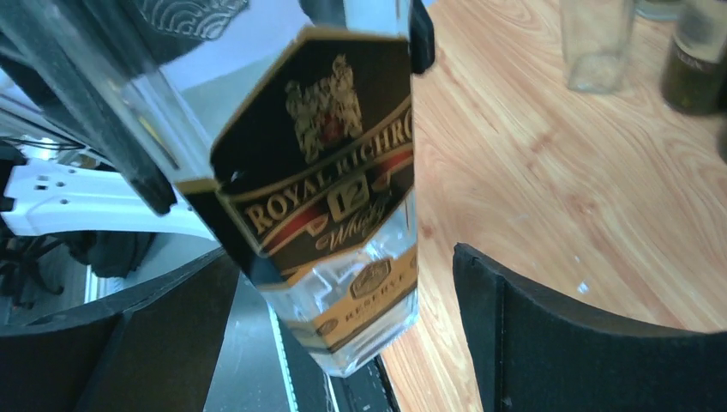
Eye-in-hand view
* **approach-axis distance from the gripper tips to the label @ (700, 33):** 0.203m
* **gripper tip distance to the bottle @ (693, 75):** 0.365m
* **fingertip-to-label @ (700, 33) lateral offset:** right 0.269m
